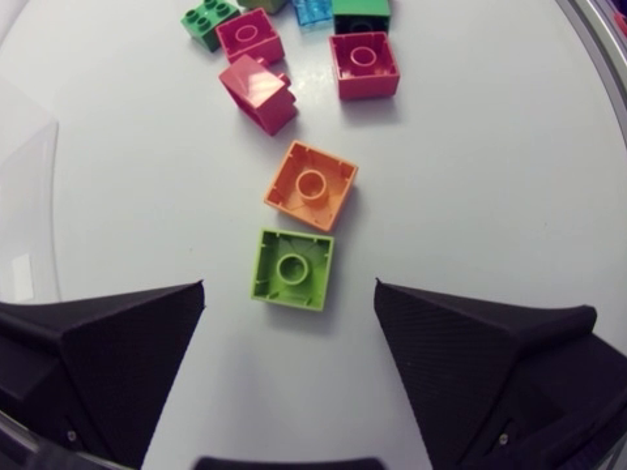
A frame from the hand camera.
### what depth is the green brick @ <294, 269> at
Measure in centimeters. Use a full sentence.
As far as I can tell, the green brick @ <294, 269> is 13.1 centimetres from the camera.

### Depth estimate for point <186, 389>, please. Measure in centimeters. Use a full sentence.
As far as I can tell, point <186, 389> is 14.5 centimetres from the camera.

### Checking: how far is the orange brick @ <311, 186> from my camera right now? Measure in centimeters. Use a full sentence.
Along the camera's viewing axis, the orange brick @ <311, 186> is 13.3 centimetres out.

